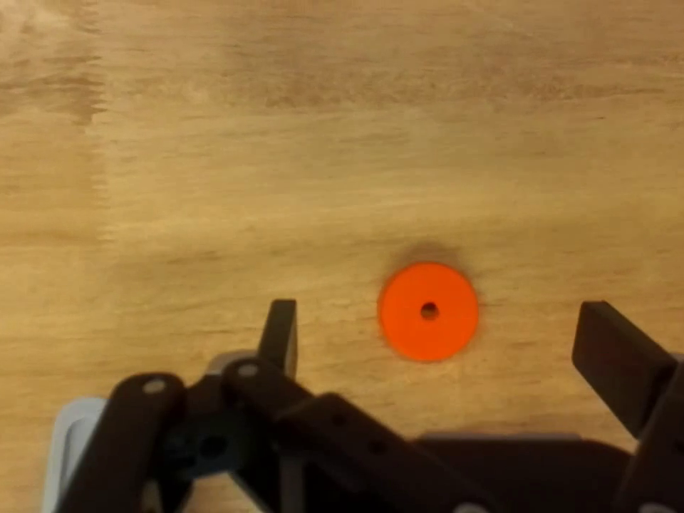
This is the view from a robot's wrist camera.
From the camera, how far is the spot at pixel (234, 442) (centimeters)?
11.5 cm.

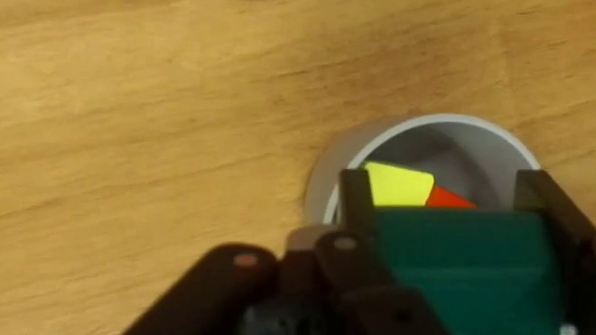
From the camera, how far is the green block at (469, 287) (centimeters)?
13.8 cm.

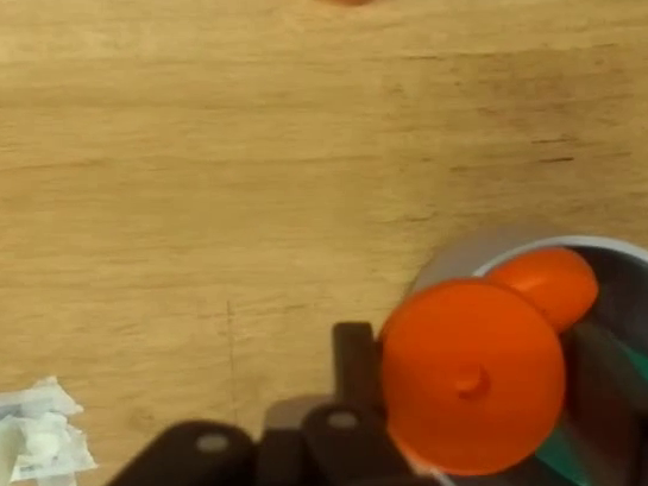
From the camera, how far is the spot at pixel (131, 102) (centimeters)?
26.9 cm.

